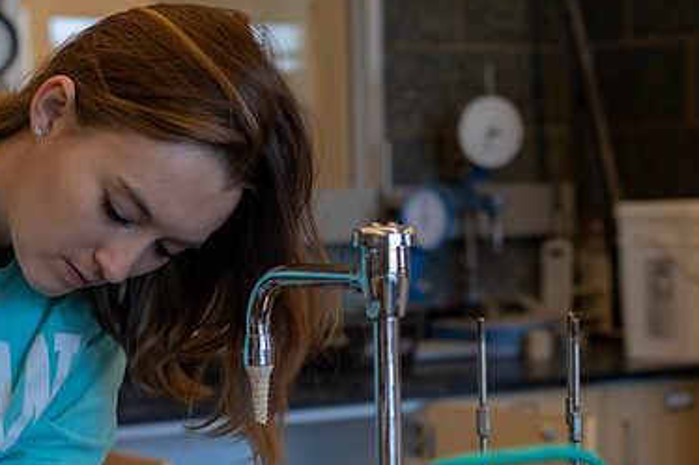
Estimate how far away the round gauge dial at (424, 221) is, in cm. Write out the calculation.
Edges: (426, 183), (426, 252)
Physical size ≈ 16.4 cm
Size in the image = 252 - 183 = 69 px
Focal length ≈ 1710 px
Depth = focal length · physical size / size in the image = 1710 · 16.4 / 69 = 406.4 cm
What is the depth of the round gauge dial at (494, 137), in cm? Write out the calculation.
Edges: (490, 93), (490, 170)
Physical size ≈ 18.9 cm
Size in the image = 170 - 93 = 77 px
Depth = focal length · physical size / size in the image = 1710 · 18.9 / 77 = 419.7 cm
